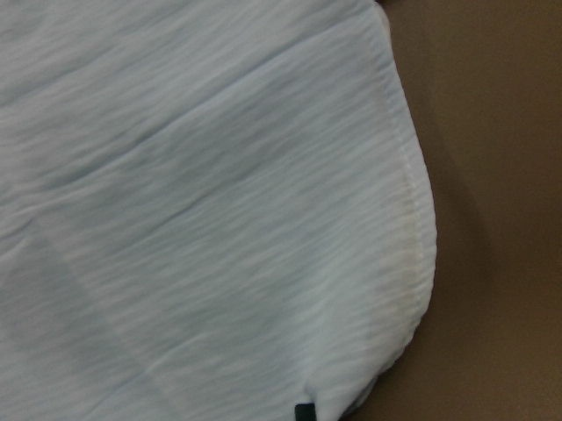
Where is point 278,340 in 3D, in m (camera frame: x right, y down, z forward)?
(-0.001, 0.051, 0.158)

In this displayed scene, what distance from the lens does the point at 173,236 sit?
0.524 ft

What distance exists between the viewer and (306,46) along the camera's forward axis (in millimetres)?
158

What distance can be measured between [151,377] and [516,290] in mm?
145

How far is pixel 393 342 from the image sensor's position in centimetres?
15.2

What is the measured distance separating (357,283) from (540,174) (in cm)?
8.3

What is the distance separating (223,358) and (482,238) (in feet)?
0.364

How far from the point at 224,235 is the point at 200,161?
3.1 centimetres

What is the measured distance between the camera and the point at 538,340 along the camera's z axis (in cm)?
15.5

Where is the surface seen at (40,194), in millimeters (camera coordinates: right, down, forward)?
(-97, -6, 163)

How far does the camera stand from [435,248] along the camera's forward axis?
0.157 metres

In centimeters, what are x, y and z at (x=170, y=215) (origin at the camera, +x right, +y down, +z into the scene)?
(-4.4, 0.2, 16.0)

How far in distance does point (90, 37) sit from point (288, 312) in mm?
136

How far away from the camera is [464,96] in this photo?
0.159 metres

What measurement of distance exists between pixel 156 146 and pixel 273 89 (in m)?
0.051

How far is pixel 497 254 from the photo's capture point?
157 millimetres

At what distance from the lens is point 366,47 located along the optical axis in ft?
0.516

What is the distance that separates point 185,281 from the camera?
0.159 metres
